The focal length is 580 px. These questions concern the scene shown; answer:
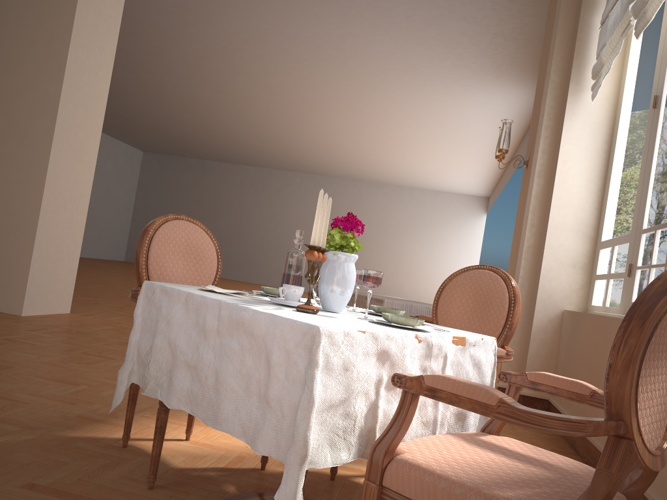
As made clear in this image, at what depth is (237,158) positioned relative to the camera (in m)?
19.0

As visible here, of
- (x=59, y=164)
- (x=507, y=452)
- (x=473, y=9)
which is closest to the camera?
(x=507, y=452)

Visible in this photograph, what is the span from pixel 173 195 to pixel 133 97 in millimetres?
7565

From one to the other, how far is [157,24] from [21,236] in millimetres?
4837

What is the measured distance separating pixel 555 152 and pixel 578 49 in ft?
2.48

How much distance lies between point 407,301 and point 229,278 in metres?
16.5

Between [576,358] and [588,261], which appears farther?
[588,261]

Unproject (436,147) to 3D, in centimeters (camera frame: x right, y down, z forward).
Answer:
(234, -250, 1319)

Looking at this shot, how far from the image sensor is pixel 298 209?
19.7 m

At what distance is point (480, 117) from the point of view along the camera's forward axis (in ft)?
34.3

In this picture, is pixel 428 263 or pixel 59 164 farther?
pixel 428 263

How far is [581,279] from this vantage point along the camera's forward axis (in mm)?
4193

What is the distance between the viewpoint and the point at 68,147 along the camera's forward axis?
5173 mm

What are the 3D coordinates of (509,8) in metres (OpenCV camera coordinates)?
(1.95, -2.76, 6.39)

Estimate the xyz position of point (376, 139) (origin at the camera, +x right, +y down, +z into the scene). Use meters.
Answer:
(1.00, -2.72, 13.36)

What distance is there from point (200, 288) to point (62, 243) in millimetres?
4088

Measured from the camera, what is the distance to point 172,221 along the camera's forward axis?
93.0 inches

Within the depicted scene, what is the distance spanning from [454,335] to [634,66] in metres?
3.32

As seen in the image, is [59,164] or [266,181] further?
[266,181]

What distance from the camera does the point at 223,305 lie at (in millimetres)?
1453

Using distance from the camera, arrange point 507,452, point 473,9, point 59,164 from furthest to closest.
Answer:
point 473,9
point 59,164
point 507,452

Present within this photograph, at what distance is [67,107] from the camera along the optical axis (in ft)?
16.7

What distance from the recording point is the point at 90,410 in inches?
103
